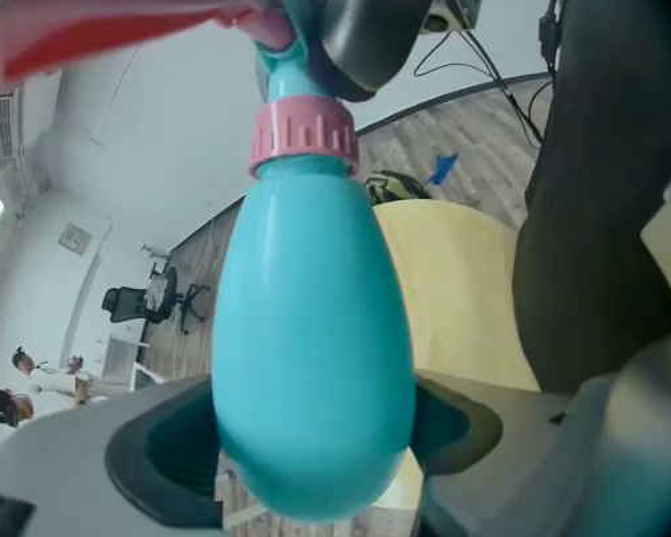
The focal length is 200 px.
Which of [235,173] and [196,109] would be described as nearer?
[196,109]

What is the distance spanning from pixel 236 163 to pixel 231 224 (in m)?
0.93

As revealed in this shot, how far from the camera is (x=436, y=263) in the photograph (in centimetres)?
38.1

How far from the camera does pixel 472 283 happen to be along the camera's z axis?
333 mm

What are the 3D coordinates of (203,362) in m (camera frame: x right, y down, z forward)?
(-1.430, 1.052, 1.798)

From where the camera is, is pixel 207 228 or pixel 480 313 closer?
pixel 480 313

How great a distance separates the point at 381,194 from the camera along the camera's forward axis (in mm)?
1056

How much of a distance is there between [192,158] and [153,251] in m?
3.04

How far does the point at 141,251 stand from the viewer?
3.39m

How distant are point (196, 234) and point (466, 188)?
14.435 ft

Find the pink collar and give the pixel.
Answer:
(303, 135)

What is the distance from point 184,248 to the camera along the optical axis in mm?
3639

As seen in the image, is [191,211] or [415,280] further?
[191,211]

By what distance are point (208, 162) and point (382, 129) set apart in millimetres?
2302

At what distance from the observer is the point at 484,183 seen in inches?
47.26

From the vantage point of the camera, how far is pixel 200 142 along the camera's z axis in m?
1.97

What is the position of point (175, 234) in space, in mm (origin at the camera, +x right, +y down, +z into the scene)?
(-3352, -744, 3425)

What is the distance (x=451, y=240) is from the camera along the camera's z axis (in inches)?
15.06
